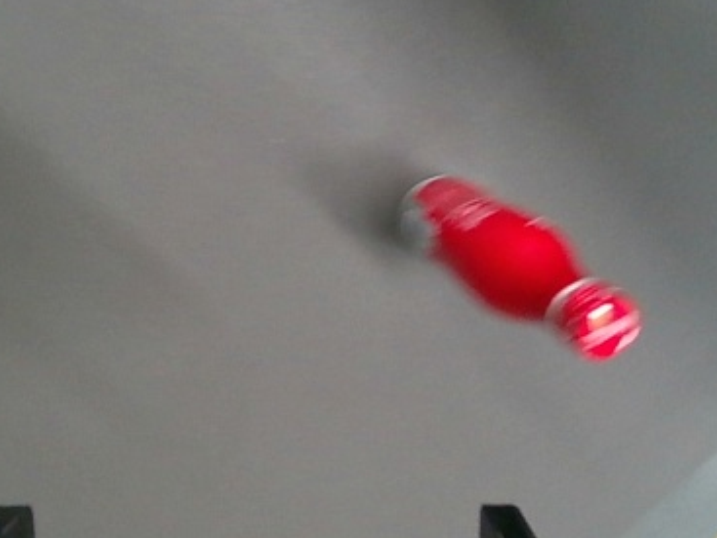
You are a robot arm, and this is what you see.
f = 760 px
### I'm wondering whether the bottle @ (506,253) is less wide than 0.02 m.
No

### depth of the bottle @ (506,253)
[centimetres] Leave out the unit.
36.5

